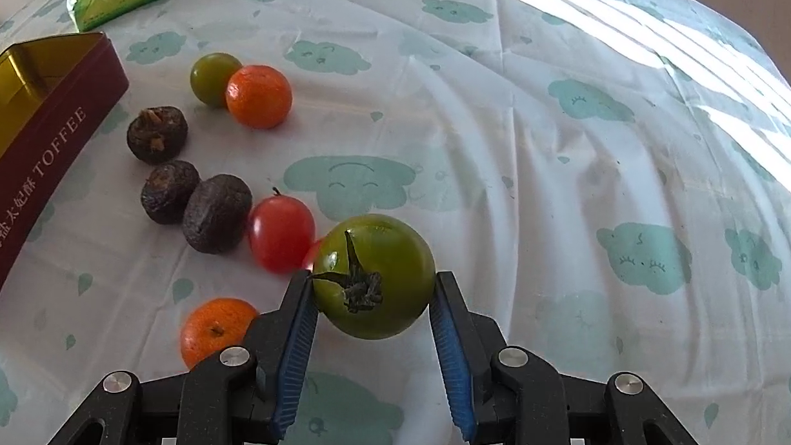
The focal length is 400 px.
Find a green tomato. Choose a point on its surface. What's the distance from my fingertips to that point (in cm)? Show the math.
Where the fingertips would meet: at (374, 287), depth: about 12.9 cm
Green tomato: at (375, 293), depth: about 10.0 cm
Ahead = object depth - fingertip depth = 10.0 - 12.9 = -2.9 cm
Right of the fingertips: about 0.0 cm
Down from the fingertips: about -0.7 cm
Total distance = sqrt(ahead^2 + right^2 + down^2) = sqrt((-2.9)^2 + 0.0^2 + (-0.7)^2) = 3.0 cm
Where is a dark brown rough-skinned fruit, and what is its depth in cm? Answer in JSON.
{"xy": [217, 211], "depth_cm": 16.4}
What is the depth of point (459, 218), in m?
0.20
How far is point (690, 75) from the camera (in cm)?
29.3
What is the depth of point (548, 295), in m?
0.17
